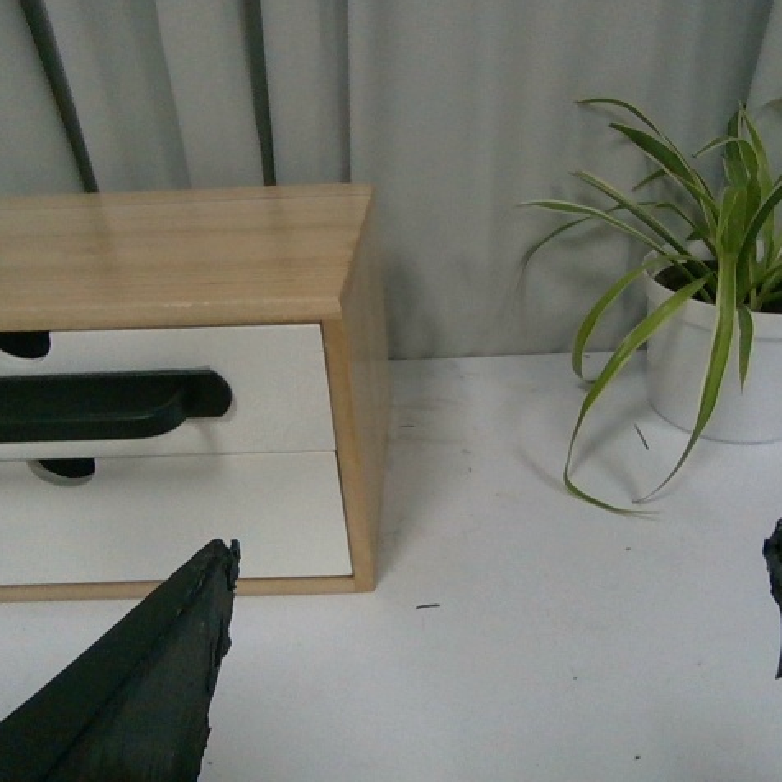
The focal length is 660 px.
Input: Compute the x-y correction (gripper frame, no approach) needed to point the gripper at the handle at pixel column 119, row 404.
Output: left 16.4 centimetres / down 10.2 centimetres
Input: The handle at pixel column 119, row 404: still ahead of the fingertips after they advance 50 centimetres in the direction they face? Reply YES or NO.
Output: NO
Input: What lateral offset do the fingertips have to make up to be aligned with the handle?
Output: left 16.4 centimetres
